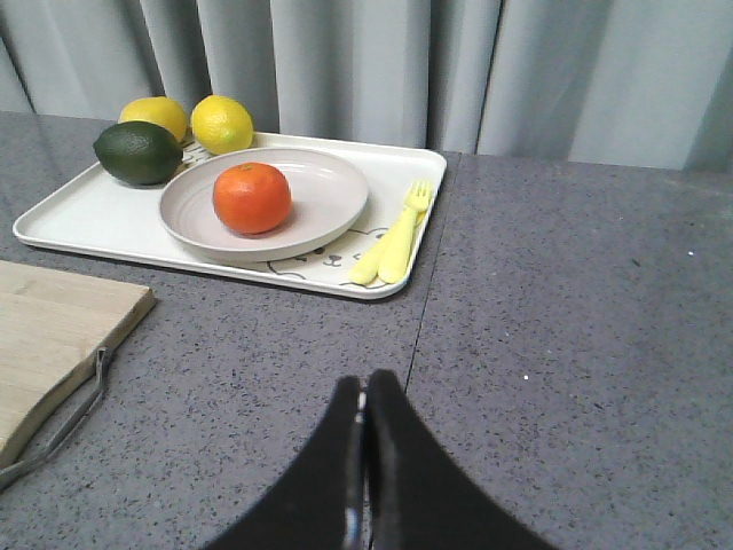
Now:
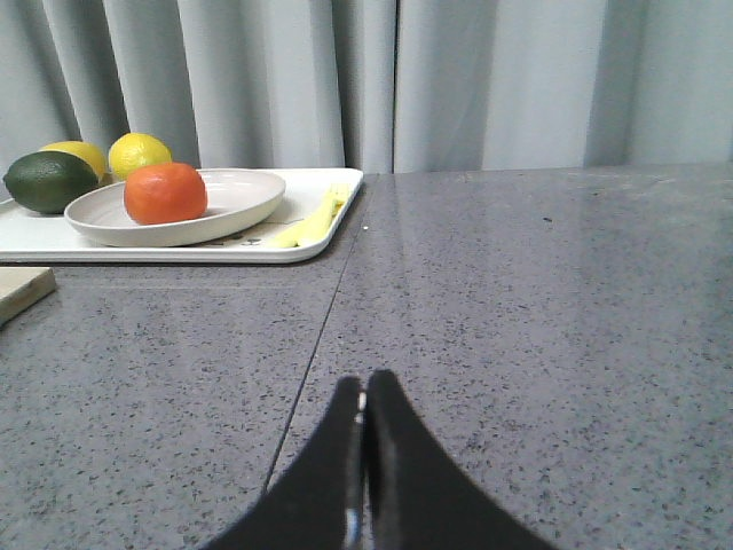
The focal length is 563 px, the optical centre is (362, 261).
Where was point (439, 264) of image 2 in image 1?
[518, 321]
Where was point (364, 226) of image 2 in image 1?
[444, 245]
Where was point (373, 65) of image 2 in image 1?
[471, 42]
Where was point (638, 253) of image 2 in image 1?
[725, 335]
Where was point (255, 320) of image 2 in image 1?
hidden
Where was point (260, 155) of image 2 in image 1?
[339, 117]
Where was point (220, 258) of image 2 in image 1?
[305, 287]
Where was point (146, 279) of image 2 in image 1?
[235, 302]
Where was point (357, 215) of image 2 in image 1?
[437, 226]
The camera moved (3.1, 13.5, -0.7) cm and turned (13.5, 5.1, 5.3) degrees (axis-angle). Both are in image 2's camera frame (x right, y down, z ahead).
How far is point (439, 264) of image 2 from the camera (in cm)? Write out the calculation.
In image 1: (518, 321)
Lens distortion: small
With the camera's turn undone = (518, 321) rotated by (-13.5, -5.1, -5.3) degrees = (483, 445)
Parallax in y = 445 - 264 = 181 px
Pixels from centre = 445 - 261 = 184 px
Depth = (focal length * move down - pixels from centre * move ahead) / parallax = (563 * 13.5 - 184 * (-0.7)) / 181 = (7600.5 - (-128.8)) / 181 = 7729.3 / 181 = 42.7 cm
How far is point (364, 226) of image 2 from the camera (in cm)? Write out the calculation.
In image 1: (444, 245)
Lens distortion: small
With the camera's turn undone = (444, 245) rotated by (-13.5, -5.1, -5.3) degrees = (399, 373)
Parallax in y = 373 - 226 = 147 px
Pixels from centre = 373 - 261 = 112 px
Depth = (focal length * move down - pixels from centre * move ahead) / parallax = (563 * 13.5 - 112 * (-0.7)) / 147 = (7600.5 - (-78.4)) / 147 = 7678.9 / 147 = 52.2 cm
